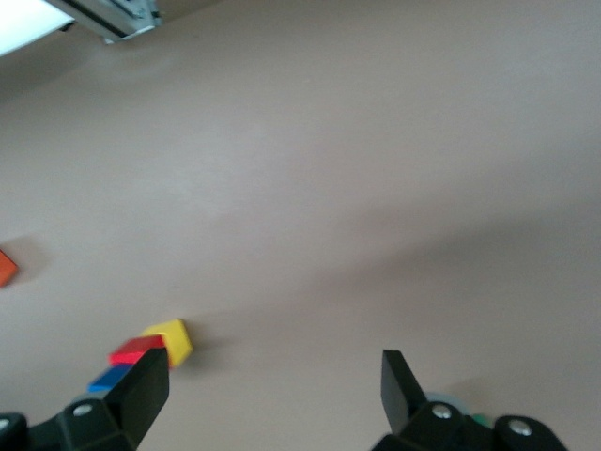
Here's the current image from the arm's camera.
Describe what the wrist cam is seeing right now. The view shows a plain greyish-beige surface with a few brightly coloured blocks on the left side. Two black gripper fingers with silver screws come in from the bottom edge, partly covering some items. Part of a metallic frame and a bright white patch show at the top left.
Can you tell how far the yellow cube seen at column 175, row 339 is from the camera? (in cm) around 50.0 cm
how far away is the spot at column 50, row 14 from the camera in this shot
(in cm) around 40.8 cm
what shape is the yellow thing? It's a cube-like block.
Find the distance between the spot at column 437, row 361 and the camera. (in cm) around 49.7 cm
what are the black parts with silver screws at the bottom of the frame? They're the fingers of the gripper.
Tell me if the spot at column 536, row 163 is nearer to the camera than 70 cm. yes
